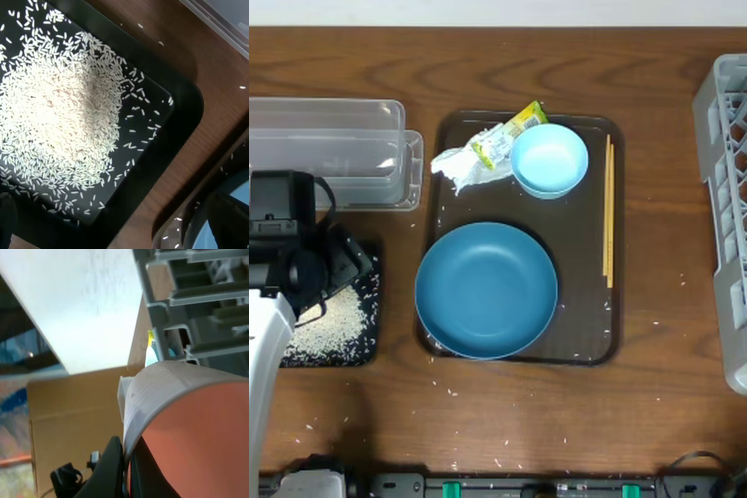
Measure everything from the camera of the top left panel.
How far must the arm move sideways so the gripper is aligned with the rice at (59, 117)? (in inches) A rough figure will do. 2 in to the left
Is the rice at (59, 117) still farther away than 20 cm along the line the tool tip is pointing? no
